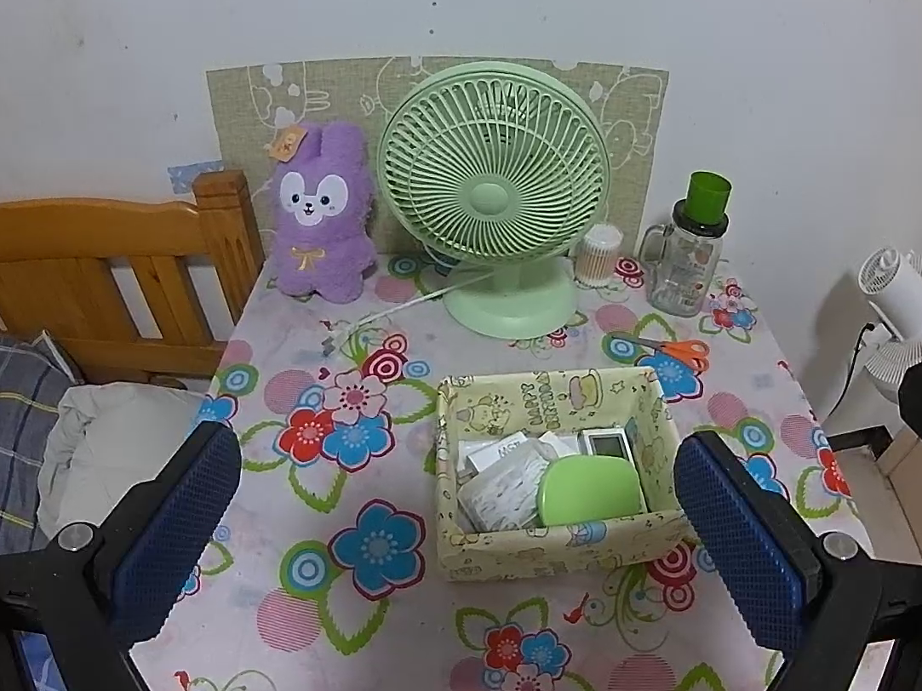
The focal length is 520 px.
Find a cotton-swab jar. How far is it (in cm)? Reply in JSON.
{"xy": [597, 252], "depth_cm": 66.4}
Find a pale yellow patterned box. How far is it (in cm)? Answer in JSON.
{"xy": [582, 397], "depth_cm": 45.7}
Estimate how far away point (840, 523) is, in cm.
38.4
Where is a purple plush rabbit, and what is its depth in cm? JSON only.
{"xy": [322, 248], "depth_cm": 62.7}
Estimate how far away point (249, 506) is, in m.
0.43
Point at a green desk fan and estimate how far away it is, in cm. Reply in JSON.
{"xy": [492, 159], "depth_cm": 43.4}
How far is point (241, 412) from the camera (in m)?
0.52
